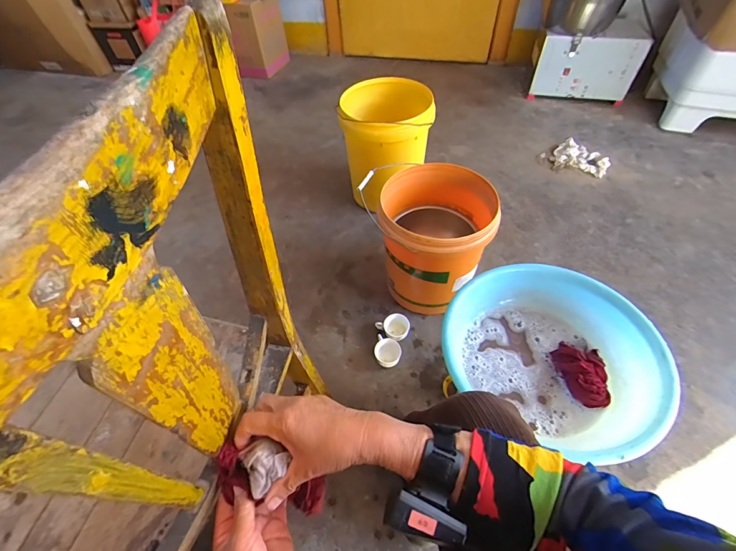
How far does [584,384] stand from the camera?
0.594m

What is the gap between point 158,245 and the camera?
4.040ft

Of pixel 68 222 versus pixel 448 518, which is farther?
pixel 448 518

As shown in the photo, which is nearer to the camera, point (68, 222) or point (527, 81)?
point (68, 222)

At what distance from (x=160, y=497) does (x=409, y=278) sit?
0.785m

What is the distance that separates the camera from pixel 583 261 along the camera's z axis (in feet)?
3.798

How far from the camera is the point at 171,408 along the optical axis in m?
0.223

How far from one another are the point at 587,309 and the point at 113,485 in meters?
0.752

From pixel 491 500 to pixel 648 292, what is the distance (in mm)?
1073

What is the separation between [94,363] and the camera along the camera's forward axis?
0.151 metres

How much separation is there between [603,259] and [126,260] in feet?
4.380

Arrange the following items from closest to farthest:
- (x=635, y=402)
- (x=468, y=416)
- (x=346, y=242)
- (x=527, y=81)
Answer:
(x=468, y=416) < (x=635, y=402) < (x=346, y=242) < (x=527, y=81)

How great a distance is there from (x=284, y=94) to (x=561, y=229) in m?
1.589

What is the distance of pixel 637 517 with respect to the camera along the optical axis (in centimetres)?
26.0

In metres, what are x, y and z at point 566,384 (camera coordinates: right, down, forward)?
(0.355, 0.195, 0.627)

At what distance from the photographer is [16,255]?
10.3 cm

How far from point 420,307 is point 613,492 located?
76.3 centimetres

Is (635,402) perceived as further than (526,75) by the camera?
No

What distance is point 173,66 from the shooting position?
0.544 feet

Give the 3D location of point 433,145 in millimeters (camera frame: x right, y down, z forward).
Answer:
(308, -615, 1660)

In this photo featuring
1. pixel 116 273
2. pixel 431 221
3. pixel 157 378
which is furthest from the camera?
pixel 431 221

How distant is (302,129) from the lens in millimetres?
1779

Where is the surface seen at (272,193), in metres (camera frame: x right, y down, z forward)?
(-0.398, -0.341, 1.461)
